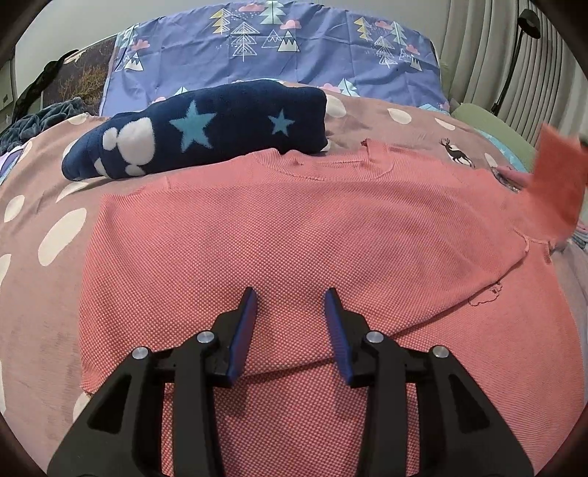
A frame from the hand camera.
Is pixel (293, 119) nearer to the camera than pixel (254, 68), or the other way round? Answer in JSON.
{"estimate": "pixel (293, 119)"}

How far from the camera would you say pixel (300, 108) is in inches? Answer in JSON.
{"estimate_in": 8.1}

Distance of pixel (143, 258) from the lens in inches? Answer in JSON.
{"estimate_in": 4.5}

Need depth of pixel (407, 307) from the camera. [inches] Answer in JSON.
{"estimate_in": 4.4}

From the camera, how far is pixel (125, 335) in inches? Answer in JSON.
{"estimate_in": 3.2}

